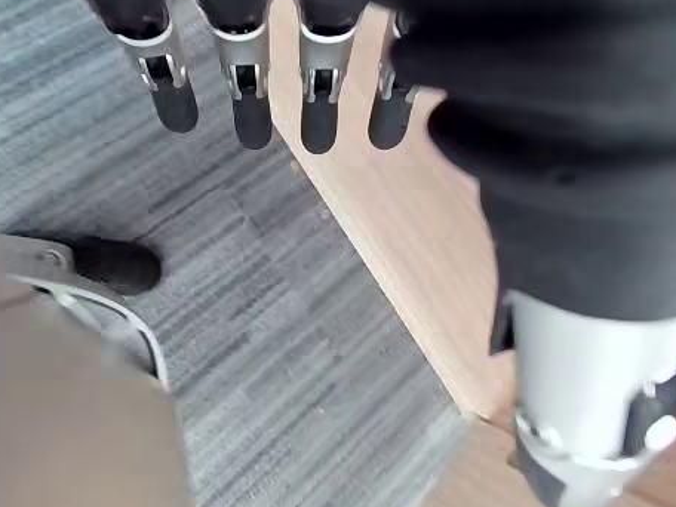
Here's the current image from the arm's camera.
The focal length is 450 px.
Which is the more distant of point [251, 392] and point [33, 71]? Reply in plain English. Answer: Of point [251, 392] and point [33, 71], the one with the larger depth is point [251, 392].
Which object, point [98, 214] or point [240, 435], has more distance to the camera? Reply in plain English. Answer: Between point [98, 214] and point [240, 435], the more distant from the lens is point [240, 435].
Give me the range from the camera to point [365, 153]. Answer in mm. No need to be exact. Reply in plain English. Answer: Point [365, 153] has a depth from the camera of 618 millimeters.
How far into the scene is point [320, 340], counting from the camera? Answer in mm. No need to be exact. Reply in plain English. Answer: From the lens, point [320, 340] is about 672 millimeters away.
